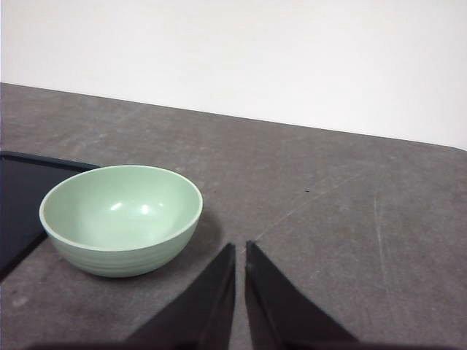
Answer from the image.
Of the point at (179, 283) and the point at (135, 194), the point at (179, 283) is lower.
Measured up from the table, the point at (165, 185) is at 0.040 m.
